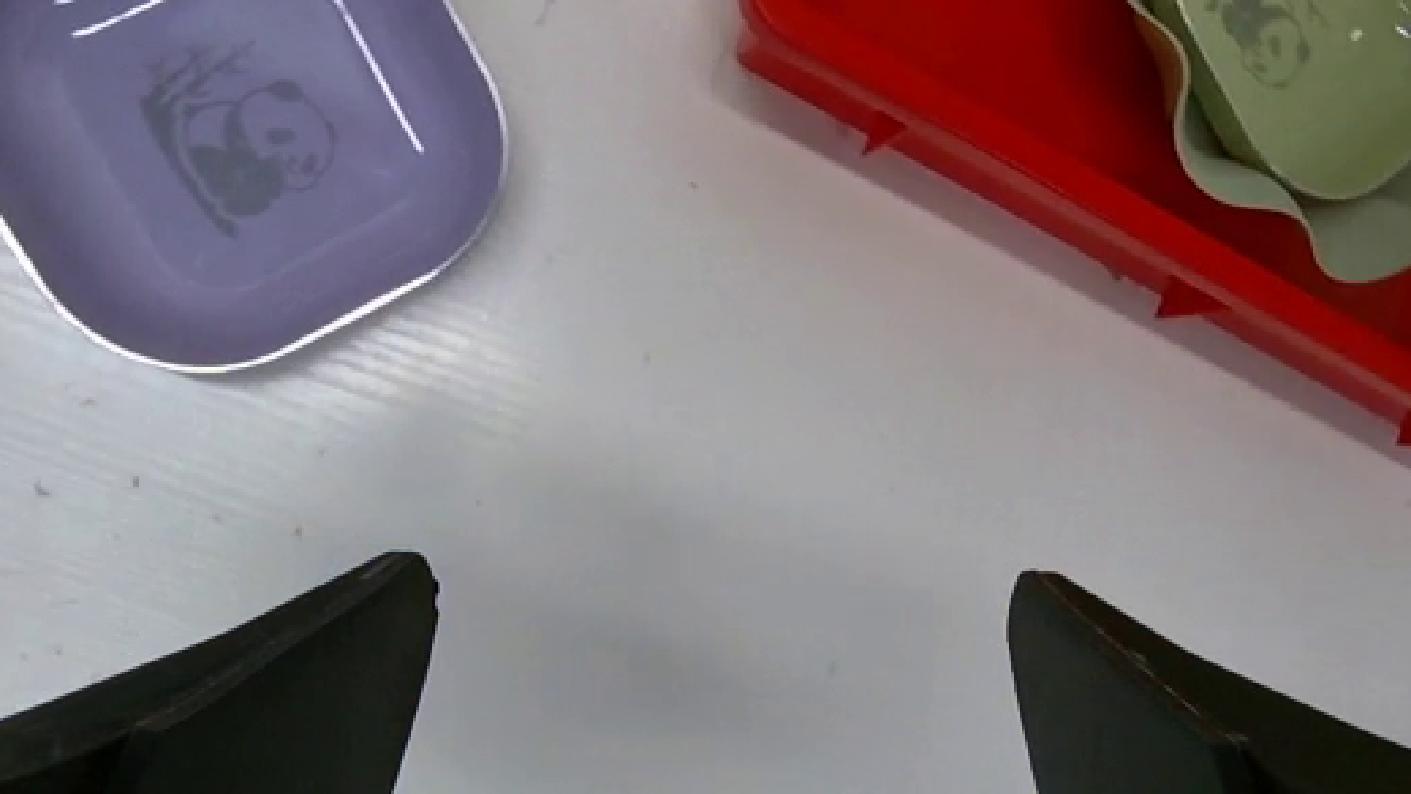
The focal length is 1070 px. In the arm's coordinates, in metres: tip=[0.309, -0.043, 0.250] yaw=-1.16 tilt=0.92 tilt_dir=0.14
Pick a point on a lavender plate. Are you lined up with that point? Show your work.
Lavender plate: at (205, 85)
Going straight down, the gripper lands at: (522, 506)
Gap right in the image ≈ -0.100 m
Gap up in the image ≈ 0.135 m
Image right, in the arm's axes = (cos(yaw), sin(yaw)) = (cos(-1.16), sin(-1.16)) = (0.399, -0.917)
Image up, in the arm's axes = (-sin(yaw), cos(yaw)) = (0.917, 0.399)
Move = gap right × image right + gap up × image up = -0.100 × (0.399, -0.917) + 0.135 × (0.917, 0.399) = (0.084, 0.146) m
Target = tip + move = (0.309, -0.043) + (0.084, 0.146) = (0.393, 0.103) m
Distance to move = √(0.084² + 0.146²) = 0.168 m
Lined up (within 0.02 m)? 0.168 ≥ 0.02, so no
